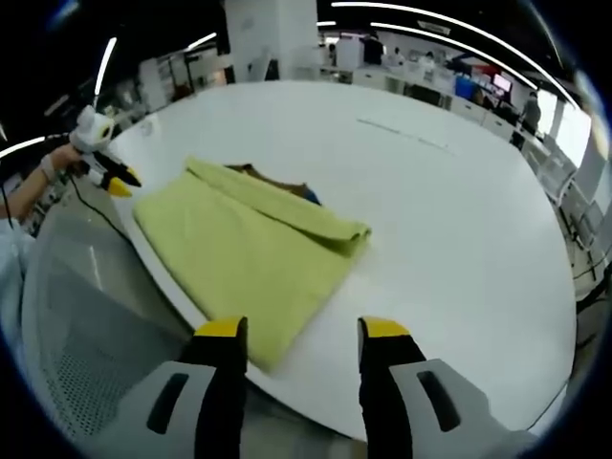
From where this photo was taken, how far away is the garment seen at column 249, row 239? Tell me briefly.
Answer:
The distance from the camera to the garment seen at column 249, row 239 is 23.0 cm.
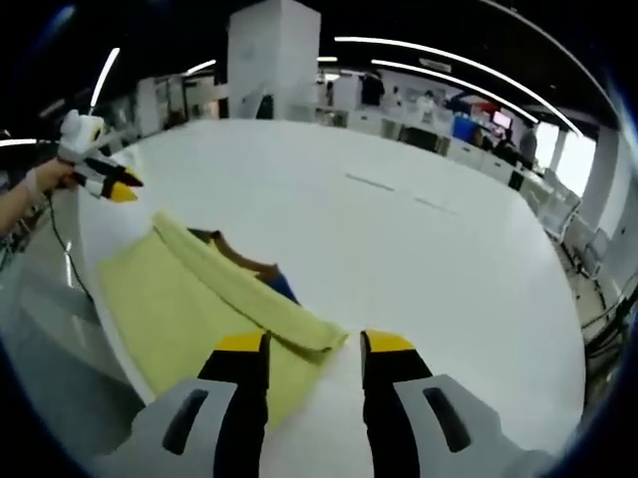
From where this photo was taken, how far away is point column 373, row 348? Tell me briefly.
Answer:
The distance from the camera to point column 373, row 348 is 8.5 cm.
